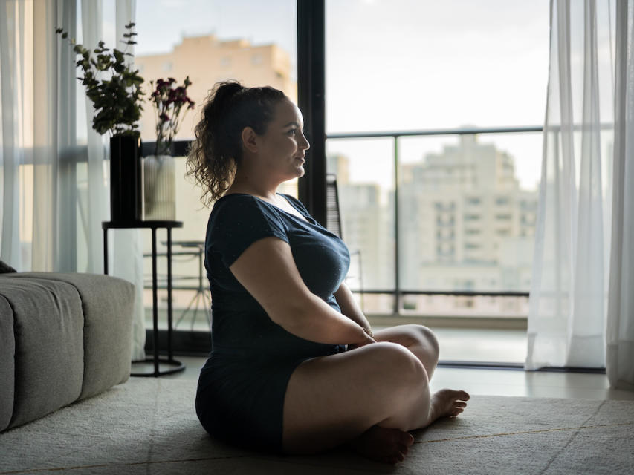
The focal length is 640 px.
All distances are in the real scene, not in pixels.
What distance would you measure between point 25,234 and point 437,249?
2481 mm

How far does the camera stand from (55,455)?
5.16 ft

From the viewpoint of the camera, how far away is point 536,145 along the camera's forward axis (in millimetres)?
3969

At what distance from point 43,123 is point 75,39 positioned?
0.45m

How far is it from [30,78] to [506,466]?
8.63 feet

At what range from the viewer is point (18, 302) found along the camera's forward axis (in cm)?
180

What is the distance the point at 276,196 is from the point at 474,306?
2.61 m

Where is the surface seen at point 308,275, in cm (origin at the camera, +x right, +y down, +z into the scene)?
(-2, 9, 155)

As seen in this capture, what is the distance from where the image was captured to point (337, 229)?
13.1ft

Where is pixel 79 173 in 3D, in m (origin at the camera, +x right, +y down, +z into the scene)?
(-1.08, -0.29, 2.92)

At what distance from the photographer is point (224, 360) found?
156cm

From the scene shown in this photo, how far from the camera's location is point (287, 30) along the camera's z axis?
9.50ft

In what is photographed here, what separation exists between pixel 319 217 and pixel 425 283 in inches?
62.0

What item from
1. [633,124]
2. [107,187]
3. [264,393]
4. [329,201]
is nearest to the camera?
[264,393]

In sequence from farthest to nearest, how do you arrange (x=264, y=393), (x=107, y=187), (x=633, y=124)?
(x=107, y=187) → (x=633, y=124) → (x=264, y=393)

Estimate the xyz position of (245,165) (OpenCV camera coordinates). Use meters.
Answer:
(-0.18, -0.18, 1.64)

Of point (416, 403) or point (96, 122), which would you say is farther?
point (96, 122)

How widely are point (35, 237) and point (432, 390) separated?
1.87 meters

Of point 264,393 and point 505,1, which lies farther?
point 505,1

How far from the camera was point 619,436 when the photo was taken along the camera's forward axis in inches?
66.1

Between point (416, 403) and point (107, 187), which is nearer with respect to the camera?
point (416, 403)

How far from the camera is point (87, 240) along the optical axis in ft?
9.42

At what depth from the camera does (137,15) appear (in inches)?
119
